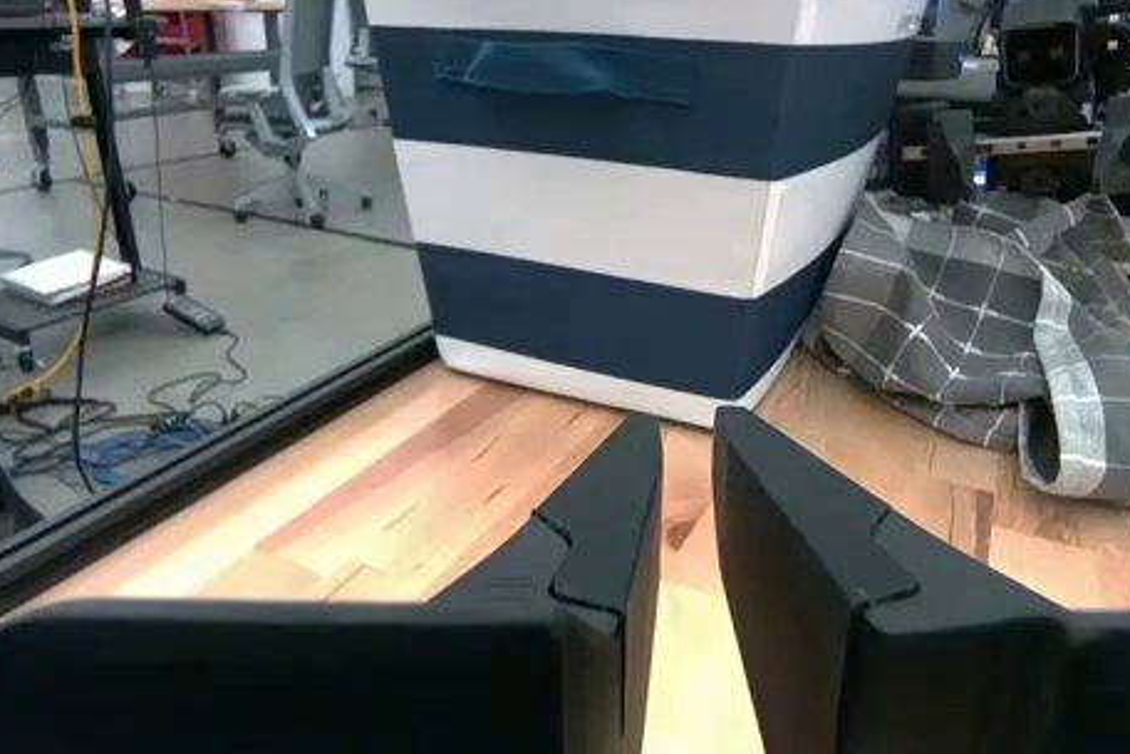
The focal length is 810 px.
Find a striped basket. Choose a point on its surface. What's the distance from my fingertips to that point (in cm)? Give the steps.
Where the fingertips would meet: at (690, 456), depth ≈ 11.0 cm
Striped basket: at (640, 93), depth ≈ 39.9 cm
Ahead = object depth − fingertip depth = 39.9 − 11.0 = 28.9 cm
Right of the fingertips ≈ 0.2 cm
Down from the fingertips ≈ -13.0 cm
Straight-line distance = √(ahead² + right² + down²) = √(28.9² + 0.2² + (-13.0)²) = 31.7 cm
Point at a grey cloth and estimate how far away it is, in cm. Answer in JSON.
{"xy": [982, 308], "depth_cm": 50.9}
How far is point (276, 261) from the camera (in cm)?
363.3
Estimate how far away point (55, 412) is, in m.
2.346
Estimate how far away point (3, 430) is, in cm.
224.8
